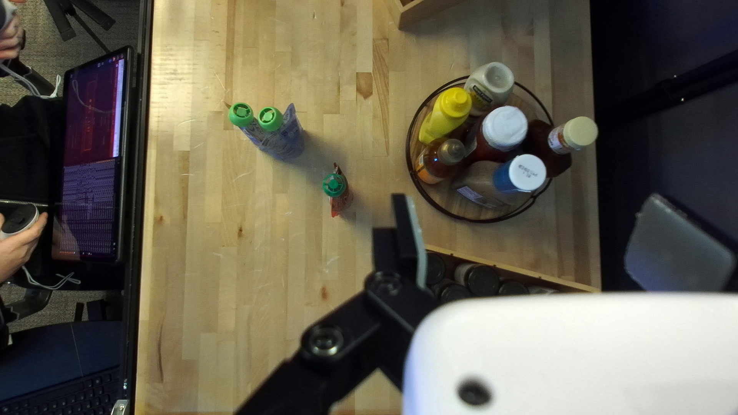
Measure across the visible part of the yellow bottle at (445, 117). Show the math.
Actual size ≈ 4.2 cm
Edges: (432, 109), (458, 125)
Size in pixels = sqrt((458 - 432)^2 + (125 - 109)^2) = 31 px
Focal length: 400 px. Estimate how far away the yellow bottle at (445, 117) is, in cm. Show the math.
Depth = focal length * actual size / size in pixels = 400 * 4.2 / 31 = 54.2 cm
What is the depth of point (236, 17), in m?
0.705
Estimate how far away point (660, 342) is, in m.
0.077
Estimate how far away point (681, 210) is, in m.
0.135
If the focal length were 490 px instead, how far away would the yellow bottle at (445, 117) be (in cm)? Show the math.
Depth = focal length * actual size / size in pixels = 490 * 4.2 / 31 = 66.4 cm
